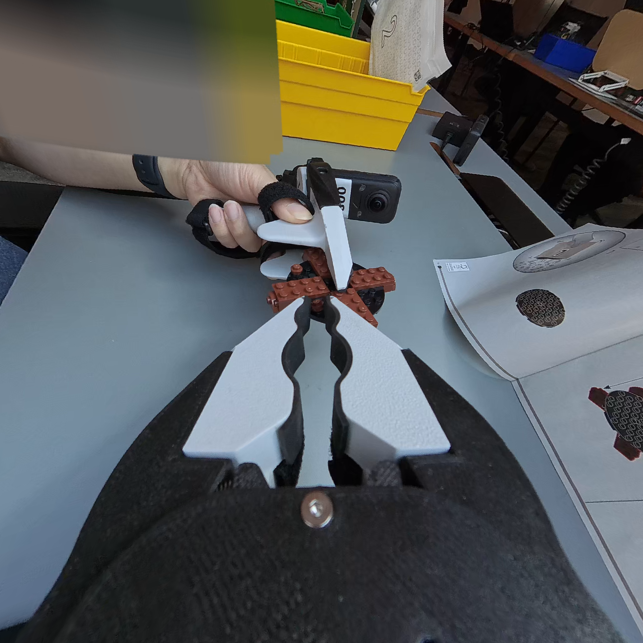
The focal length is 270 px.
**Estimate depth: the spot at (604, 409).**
Around 210 millimeters.

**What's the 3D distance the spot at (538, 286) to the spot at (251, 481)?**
Around 297 millimeters.

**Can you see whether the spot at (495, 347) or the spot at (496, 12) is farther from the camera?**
The spot at (496, 12).

